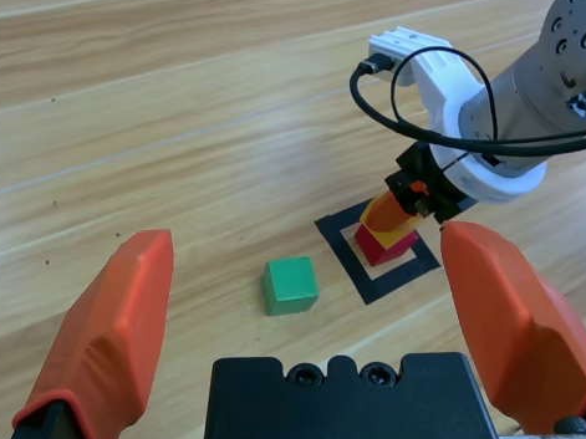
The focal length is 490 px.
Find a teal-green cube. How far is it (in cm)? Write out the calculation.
Pixel: (289, 277)
Endpoints: (285, 259), (294, 313)
Size in the image = sqrt((294 - 285)^2 + (313 - 259)^2) = 55 px
True size ≈ 5.1 cm
Depth = focal length * true size / size in the image = 490 * 5.1 / 55 = 45.4 cm
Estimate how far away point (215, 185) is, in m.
0.523
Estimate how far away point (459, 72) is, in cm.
37.1
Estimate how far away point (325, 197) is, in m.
0.542
